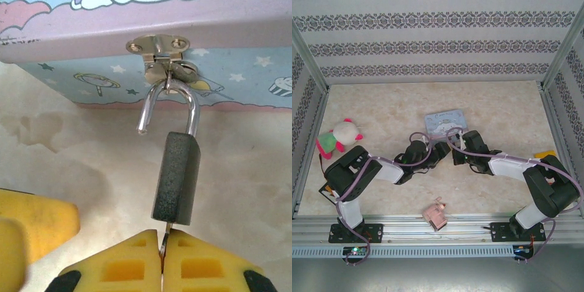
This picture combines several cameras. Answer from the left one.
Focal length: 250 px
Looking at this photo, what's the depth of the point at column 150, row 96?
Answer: around 103 millimeters
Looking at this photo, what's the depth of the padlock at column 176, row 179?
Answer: around 81 millimeters
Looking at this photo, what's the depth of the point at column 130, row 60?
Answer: around 104 millimeters
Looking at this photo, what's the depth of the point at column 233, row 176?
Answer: around 128 millimeters
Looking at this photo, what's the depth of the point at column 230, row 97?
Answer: around 122 millimeters
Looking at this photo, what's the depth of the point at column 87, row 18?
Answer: around 88 millimeters
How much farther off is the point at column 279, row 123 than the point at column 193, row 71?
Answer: around 26 millimeters
